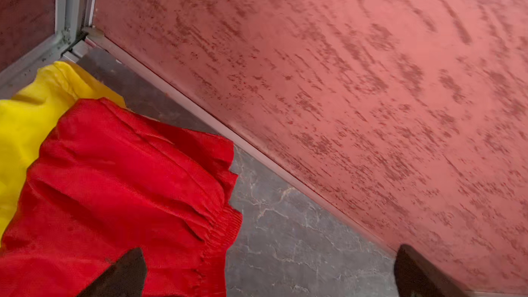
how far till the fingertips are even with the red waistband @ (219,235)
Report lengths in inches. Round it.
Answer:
7 inches
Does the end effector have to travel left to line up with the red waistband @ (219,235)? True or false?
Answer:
true
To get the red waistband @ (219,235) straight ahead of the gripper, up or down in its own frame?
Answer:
down
